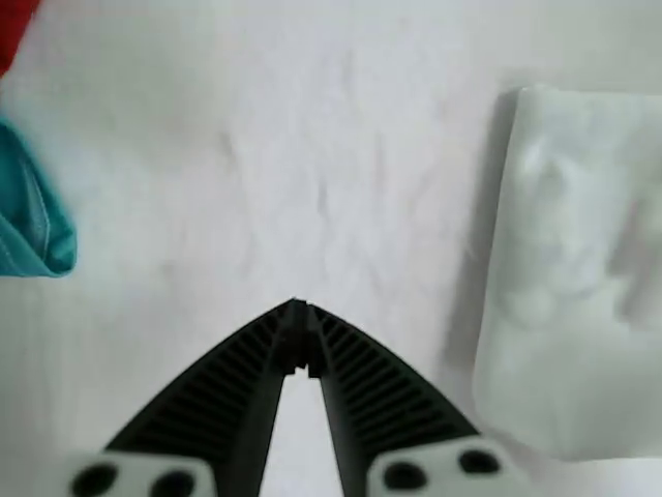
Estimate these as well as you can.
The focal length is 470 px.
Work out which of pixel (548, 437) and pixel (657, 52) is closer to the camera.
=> pixel (657, 52)
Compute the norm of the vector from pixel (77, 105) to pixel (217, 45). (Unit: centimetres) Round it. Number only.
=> 5
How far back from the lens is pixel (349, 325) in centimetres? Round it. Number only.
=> 12
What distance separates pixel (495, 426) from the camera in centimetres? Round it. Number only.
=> 22
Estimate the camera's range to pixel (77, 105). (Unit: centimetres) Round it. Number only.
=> 16
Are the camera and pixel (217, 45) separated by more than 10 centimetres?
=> Yes.
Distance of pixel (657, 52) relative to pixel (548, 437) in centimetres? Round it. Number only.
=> 17
